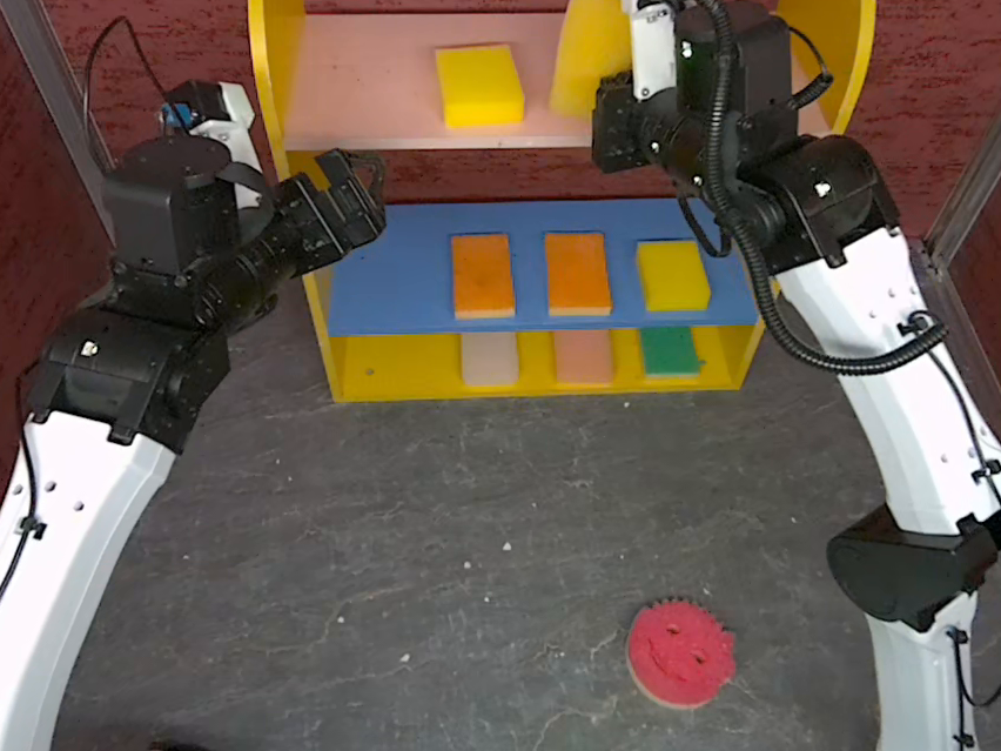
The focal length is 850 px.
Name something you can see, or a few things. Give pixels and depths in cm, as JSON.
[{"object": "salmon pink sponge", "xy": [583, 356], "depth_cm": 105.9}, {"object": "green sponge", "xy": [669, 348], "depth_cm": 107.9}, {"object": "small yellow square sponge", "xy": [676, 282], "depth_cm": 96.2}]
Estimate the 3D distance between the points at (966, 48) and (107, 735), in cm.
121.7
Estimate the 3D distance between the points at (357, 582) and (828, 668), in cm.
49.6
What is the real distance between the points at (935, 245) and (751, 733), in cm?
78.9
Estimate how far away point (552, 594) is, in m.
0.908
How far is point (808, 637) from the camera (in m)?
0.885
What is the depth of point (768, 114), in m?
0.522
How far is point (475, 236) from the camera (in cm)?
101.8
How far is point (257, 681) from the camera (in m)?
0.844
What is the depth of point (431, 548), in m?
0.938
